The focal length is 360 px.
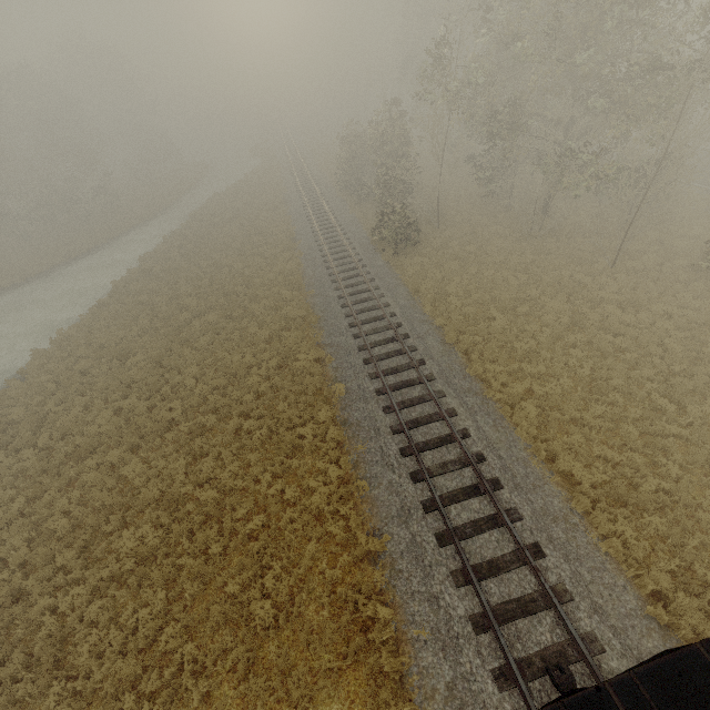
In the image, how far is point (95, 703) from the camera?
8.83m

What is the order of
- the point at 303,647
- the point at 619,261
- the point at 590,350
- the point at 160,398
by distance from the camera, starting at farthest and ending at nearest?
the point at 619,261, the point at 160,398, the point at 590,350, the point at 303,647

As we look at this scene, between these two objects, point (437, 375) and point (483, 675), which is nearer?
point (483, 675)

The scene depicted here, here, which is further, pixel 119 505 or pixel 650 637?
pixel 119 505

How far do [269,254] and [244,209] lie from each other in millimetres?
13239

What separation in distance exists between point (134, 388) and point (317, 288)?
11.2m

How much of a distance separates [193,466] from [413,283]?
14216 mm

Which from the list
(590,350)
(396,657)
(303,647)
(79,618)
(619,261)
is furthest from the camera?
(619,261)

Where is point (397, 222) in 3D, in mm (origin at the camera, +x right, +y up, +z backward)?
(2773, 8607, -23047)

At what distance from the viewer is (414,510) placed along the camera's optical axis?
1058 centimetres

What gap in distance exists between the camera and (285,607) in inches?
385

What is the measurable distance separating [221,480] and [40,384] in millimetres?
13659

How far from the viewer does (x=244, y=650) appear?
895 centimetres

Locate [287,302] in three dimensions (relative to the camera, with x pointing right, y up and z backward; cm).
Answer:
(-416, 327, -2200)

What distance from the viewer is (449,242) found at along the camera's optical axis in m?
24.1

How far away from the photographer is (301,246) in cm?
2722

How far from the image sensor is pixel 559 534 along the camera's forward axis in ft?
31.7

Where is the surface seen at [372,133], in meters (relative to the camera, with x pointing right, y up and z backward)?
(1.39, 17.90, -28.72)

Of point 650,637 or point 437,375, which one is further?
point 437,375

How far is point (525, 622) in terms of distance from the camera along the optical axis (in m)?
8.23
